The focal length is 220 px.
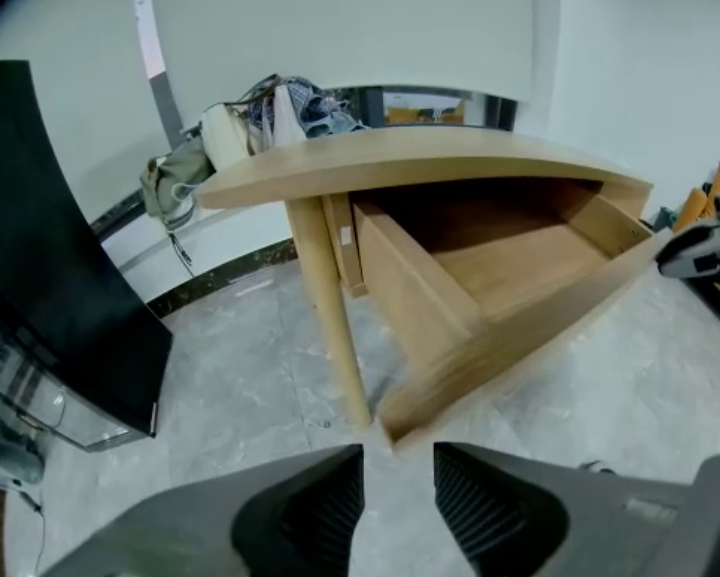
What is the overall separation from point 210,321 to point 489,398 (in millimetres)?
910

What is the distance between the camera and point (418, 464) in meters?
0.328

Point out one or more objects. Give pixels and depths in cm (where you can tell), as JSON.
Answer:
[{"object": "open drawer", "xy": [506, 264], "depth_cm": 20.2}, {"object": "black cabinet", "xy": [43, 272]}, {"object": "table leg", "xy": [334, 316], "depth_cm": 27.4}]

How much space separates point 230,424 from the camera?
44.7 centimetres

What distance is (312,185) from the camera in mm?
134

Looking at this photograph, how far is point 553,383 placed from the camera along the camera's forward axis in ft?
1.244

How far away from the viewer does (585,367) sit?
385 mm

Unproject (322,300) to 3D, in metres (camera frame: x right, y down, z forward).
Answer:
(-0.043, 0.013, 0.261)

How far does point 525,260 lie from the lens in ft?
0.672

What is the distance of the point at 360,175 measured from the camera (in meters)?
0.129

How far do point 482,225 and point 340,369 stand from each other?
0.915 ft

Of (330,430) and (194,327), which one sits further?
(194,327)

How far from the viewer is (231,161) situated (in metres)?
0.667

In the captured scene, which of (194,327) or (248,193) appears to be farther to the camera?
(194,327)

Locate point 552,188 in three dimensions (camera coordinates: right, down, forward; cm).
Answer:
(29.1, -17.2, 27.1)

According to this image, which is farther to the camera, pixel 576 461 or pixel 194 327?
pixel 194 327

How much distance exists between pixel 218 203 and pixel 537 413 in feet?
2.012

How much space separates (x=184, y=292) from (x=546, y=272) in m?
1.132
